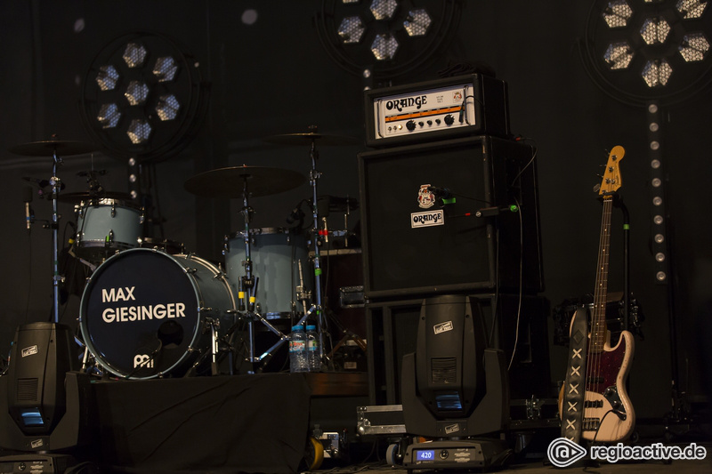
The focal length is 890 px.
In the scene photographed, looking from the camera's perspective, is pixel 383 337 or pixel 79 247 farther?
pixel 79 247

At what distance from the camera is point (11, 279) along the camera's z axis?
674 cm

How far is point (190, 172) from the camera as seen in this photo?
6480 millimetres

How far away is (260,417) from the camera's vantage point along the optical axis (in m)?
4.14

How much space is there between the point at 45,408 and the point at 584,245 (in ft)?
10.6

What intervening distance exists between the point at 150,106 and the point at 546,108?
2.89 metres

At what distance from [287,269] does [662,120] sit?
2.42 meters

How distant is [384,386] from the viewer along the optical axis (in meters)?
4.07

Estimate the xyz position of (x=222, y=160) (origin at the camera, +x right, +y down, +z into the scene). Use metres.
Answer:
(-0.96, -0.55, 6.43)

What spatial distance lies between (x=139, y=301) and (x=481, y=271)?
81.3 inches

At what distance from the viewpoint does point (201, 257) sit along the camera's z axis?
610 centimetres

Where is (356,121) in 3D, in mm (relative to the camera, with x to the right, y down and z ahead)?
(3, -791, 6113)

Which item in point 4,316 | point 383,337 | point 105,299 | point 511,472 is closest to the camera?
point 511,472

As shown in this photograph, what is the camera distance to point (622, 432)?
3549 millimetres

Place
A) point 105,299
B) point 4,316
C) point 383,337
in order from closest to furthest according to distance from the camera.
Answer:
point 383,337 < point 105,299 < point 4,316

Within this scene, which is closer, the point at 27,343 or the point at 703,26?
the point at 27,343

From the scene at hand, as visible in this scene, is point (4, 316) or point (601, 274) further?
point (4, 316)

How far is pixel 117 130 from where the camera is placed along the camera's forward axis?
667cm

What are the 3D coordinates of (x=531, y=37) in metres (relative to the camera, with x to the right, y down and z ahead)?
(1.12, -1.28, 5.72)

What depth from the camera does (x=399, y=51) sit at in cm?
600

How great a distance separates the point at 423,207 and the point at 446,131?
0.36m

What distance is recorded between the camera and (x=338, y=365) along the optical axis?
17.0 ft

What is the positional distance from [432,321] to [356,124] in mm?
2804
